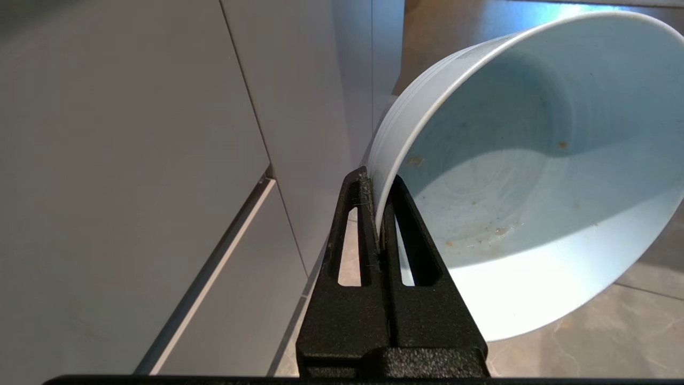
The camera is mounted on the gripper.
depth gap the spot at <231, 172> vs the spot at <546, 207> (cm) = 19.8
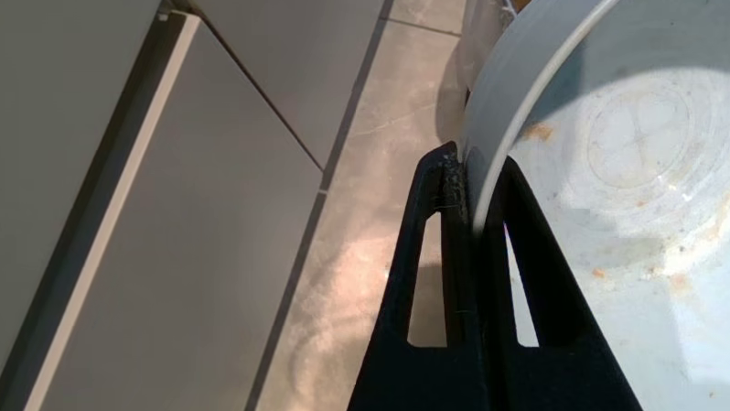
depth gap the spot at <220, 231> vs the spot at <37, 263> (cm) = 16.2
